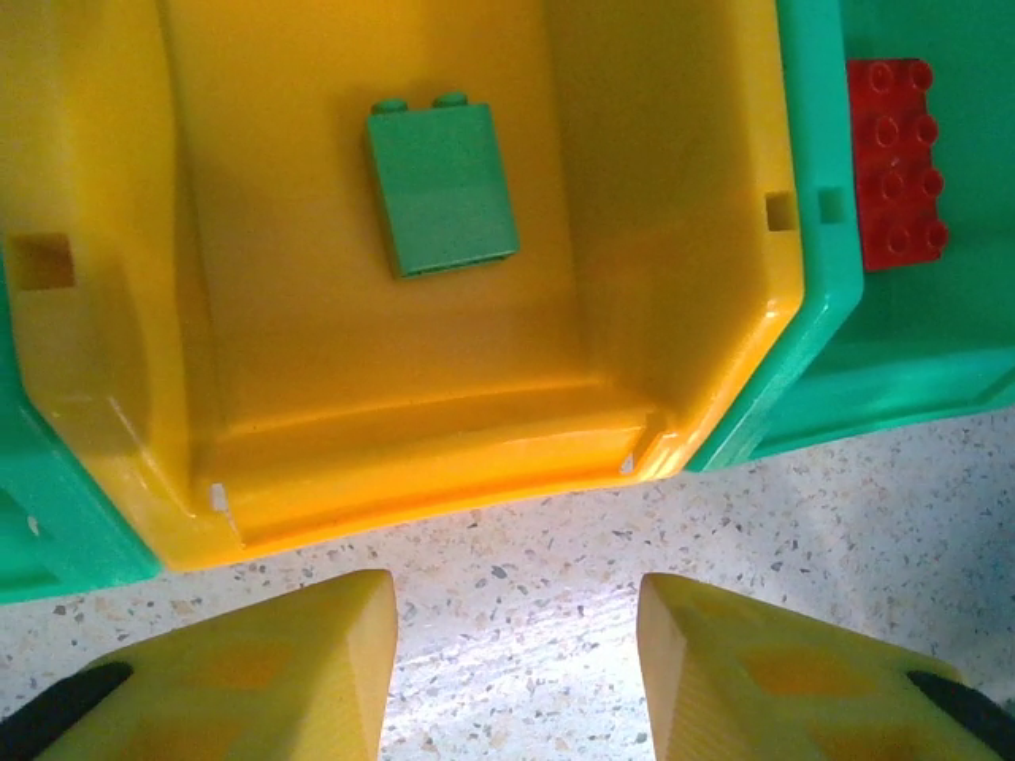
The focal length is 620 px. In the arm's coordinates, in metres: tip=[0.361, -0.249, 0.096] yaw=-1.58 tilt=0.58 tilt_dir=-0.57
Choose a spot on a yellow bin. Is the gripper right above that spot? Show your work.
Yellow bin: pixel (395, 458)
Going straight down, the gripper lands at: (445, 531)
Offset right in the image ~ -0.013 m
Offset up in the image ~ 0.019 m
Image right, in the arm's axes = (cos(yaw), sin(yaw)) = (cos(-1.58), sin(-1.58)) = (-0.009, -1.000)
Image up, in the arm's axes = (-sin(yaw), cos(yaw)) = (1.000, -0.009)
Move = offset right * image right + offset up * image up = -0.013 * (-0.009, -1.000) + 0.019 * (1.000, -0.009) = (0.019, 0.013) m
Goal = tip + move = (0.361, -0.249) + (0.019, 0.013) = (0.380, -0.236) m
Distance to move = sqrt(0.019**2 + 0.013**2) = 0.023 m
Lined up (within 0.02 m)? 0.023 >= 0.02, so no
